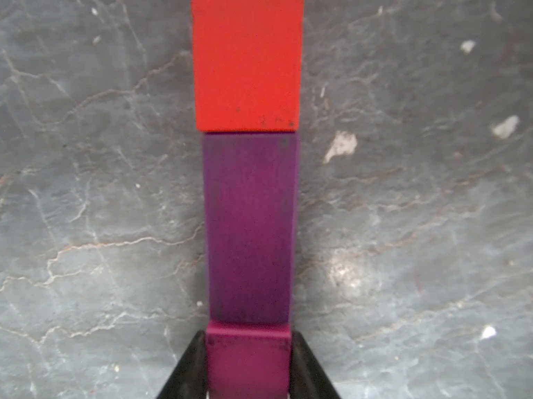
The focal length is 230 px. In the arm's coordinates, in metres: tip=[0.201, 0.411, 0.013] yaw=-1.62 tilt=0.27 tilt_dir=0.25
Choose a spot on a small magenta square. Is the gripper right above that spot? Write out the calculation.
Small magenta square: pixel (248, 355)
Spot straight below the gripper: (255, 341)
Gap right in the image ≈ -0.001 m
Gap up in the image ≈ 0.008 m (measured in the arm's xy plane; from this camera angle, the point appears below the landing spot)
Image right, in the arm's axes = (cos(yaw), sin(yaw)) = (cos(-1.62), sin(-1.62)) = (-0.049, -0.999)
Image up, in the arm's axes = (-sin(yaw), cos(yaw)) = (0.999, -0.049)
Move = gap right × image right + gap up × image up = -0.001 × (-0.049, -0.999) + 0.008 × (0.999, -0.049) = (0.008, 0.001) m
New position = tip + move = (0.201, 0.411) + (0.008, 0.001) = (0.209, 0.412) m
Distance to move = √(0.008² + 0.001²) = 0.008 m
Lined up (within 0.02 m)? 0.008 < 0.02, so yes
